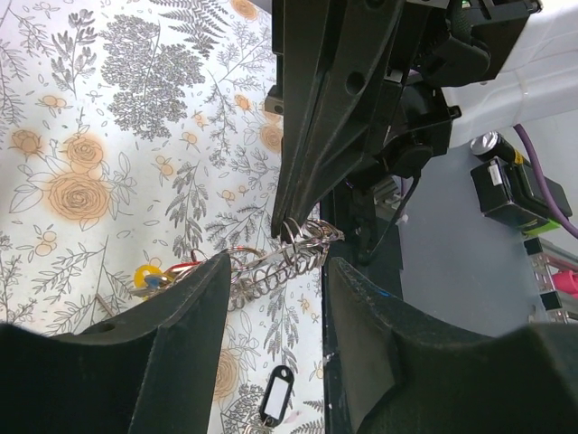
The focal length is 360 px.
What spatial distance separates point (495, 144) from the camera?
2.173 feet

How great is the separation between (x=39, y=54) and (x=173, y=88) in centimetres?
11.6

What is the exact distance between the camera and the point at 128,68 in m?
0.344

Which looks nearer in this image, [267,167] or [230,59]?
[267,167]

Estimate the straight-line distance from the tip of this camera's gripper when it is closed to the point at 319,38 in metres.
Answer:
0.099

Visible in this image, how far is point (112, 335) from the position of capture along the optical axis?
65 mm

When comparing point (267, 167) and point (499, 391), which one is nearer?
point (499, 391)

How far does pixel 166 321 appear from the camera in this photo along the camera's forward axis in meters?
0.078

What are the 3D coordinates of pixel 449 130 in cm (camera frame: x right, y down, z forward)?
(16.2, -8.6, 34.0)

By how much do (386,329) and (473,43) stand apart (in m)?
0.244

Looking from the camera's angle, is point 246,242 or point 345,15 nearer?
point 345,15

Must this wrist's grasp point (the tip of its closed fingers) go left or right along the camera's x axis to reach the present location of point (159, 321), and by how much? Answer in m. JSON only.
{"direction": "left", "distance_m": 0.026}

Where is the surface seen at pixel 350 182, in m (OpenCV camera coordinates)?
(0.085, -0.047, 0.435)

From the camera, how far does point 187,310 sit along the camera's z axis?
86 millimetres

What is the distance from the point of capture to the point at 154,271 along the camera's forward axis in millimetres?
279

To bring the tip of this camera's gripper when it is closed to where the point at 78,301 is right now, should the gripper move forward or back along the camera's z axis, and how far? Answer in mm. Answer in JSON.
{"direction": "forward", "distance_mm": 95}

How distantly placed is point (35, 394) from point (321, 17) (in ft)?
0.522

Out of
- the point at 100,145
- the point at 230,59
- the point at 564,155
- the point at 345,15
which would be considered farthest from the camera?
the point at 564,155

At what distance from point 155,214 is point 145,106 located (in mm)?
114

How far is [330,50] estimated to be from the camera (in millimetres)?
157

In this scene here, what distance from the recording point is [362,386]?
87mm

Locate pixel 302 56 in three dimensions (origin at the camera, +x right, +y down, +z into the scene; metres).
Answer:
(0.009, -0.073, 0.158)

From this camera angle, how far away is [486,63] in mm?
246

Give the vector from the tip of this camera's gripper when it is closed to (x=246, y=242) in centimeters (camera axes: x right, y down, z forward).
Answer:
(-3.3, 0.3, 18.9)

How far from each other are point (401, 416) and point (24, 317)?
247 millimetres

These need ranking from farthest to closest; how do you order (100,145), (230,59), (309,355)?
(230,59) → (309,355) → (100,145)

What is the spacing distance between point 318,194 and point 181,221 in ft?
0.528
